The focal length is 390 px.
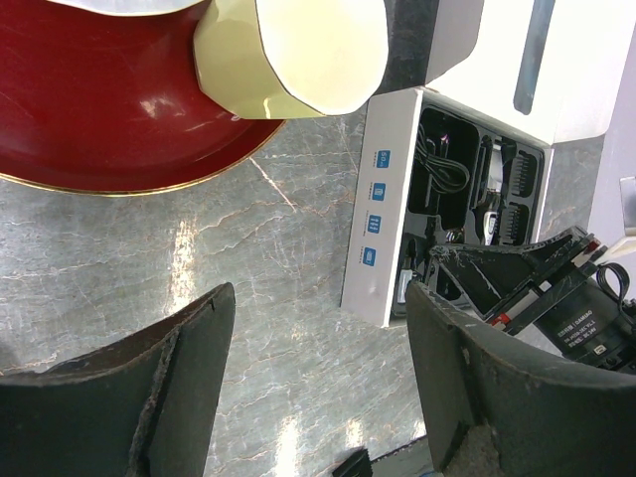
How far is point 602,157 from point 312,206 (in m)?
0.724

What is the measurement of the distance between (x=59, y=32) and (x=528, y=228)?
501 mm

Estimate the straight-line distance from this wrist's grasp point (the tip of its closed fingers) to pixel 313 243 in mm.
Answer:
205

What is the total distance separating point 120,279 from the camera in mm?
259

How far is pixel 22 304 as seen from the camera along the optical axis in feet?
0.749

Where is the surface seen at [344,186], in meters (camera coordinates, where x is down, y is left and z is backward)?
(-0.050, -0.019, -0.365)

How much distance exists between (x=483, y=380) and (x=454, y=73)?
1.064 feet

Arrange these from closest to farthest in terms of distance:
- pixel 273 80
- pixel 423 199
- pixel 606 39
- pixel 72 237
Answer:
pixel 273 80 → pixel 72 237 → pixel 423 199 → pixel 606 39

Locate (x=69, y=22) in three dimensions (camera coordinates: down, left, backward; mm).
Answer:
(-122, 143, -216)

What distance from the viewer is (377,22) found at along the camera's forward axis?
8.19 inches

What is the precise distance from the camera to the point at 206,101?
266 millimetres

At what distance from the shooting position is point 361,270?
36.2 cm

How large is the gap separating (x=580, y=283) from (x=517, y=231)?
225mm

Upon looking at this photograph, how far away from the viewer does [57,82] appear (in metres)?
0.218

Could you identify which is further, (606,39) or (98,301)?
(606,39)

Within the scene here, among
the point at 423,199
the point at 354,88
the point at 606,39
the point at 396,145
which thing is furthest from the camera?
the point at 606,39

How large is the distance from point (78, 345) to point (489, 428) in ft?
0.858

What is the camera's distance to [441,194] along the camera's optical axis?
0.416 meters

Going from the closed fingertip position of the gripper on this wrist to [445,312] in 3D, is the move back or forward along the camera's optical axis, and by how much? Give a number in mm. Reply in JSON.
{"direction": "back", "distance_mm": 43}

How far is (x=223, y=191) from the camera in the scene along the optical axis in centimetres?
29.3

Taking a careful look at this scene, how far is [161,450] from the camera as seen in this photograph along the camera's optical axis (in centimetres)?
8.1

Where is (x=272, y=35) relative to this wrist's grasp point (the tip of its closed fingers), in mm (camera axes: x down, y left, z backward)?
(-110, 21, -22)

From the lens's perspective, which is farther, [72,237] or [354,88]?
[72,237]

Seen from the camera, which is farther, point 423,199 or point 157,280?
point 423,199

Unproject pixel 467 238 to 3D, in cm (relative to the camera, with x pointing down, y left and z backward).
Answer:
(-0.2, -15.4, -41.6)

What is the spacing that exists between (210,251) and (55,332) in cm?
11.0

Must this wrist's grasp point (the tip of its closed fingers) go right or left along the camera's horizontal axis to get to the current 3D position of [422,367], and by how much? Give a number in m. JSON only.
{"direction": "right", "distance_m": 0.033}
